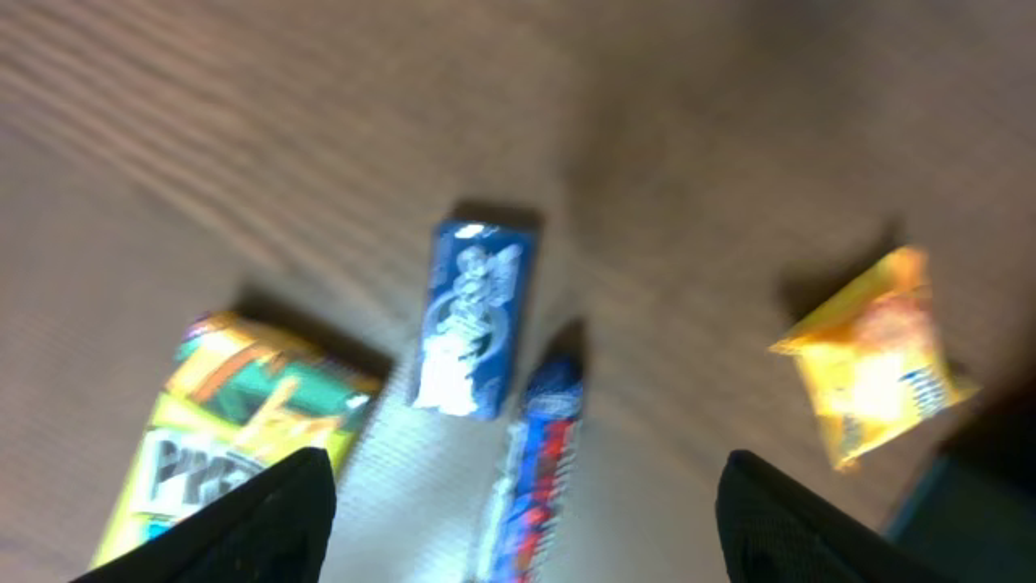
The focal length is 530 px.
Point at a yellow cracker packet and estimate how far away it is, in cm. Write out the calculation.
Position in the image: (865, 348)
Edge pixels: (840, 291), (916, 423)
Apparent size = √((916 − 840)² + (423 − 291)²) = 152 px
Actual size ≈ 5.6 cm
Depth = focal length × actual size / apparent size = 530 × 5.6 / 152 = 19.5 cm
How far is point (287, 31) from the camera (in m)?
0.23
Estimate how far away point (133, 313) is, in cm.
24.3
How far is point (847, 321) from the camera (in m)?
0.20
